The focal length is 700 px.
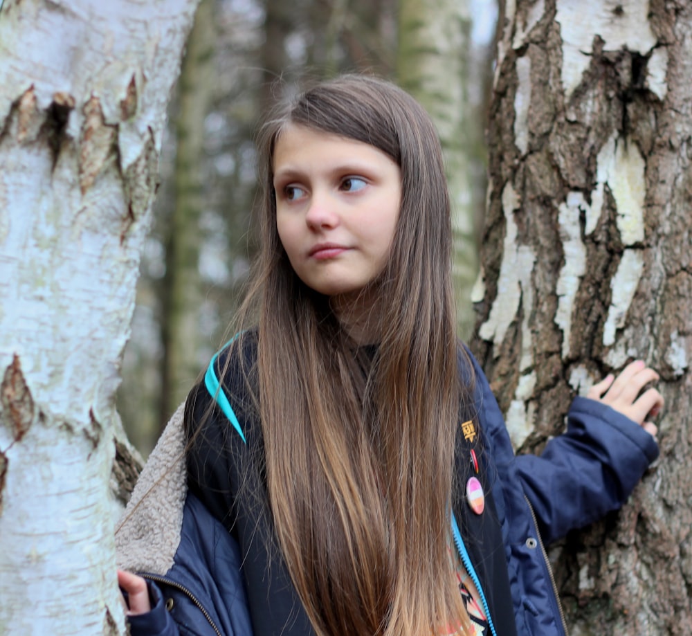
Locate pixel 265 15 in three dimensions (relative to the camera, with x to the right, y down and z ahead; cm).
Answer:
(-91, -340, 786)

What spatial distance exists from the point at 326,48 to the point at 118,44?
18.7ft

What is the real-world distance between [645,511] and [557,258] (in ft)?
2.72

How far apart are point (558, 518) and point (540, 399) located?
1.28 ft

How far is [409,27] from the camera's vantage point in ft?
14.6

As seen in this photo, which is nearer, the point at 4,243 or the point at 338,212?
the point at 4,243

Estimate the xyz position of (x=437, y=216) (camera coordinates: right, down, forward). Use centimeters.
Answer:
(25, -28, 192)

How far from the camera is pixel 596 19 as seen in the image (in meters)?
2.23

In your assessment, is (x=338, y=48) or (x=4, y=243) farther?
(x=338, y=48)

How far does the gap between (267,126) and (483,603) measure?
1.42m

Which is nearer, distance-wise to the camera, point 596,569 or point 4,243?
point 4,243

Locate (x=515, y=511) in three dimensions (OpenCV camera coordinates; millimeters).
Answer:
(494, 562, 2037)

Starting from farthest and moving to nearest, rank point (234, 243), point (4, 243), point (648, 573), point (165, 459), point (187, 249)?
point (234, 243) → point (187, 249) → point (648, 573) → point (165, 459) → point (4, 243)

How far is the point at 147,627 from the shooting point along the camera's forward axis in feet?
4.37

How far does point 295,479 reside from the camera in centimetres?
170

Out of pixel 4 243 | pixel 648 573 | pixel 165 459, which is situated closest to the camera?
pixel 4 243

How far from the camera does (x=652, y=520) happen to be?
2113 millimetres

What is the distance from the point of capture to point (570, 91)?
7.38ft

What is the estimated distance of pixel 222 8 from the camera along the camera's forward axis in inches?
309

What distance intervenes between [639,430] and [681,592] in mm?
507

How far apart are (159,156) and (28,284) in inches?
10.3

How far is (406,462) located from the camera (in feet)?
5.90

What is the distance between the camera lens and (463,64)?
4531mm
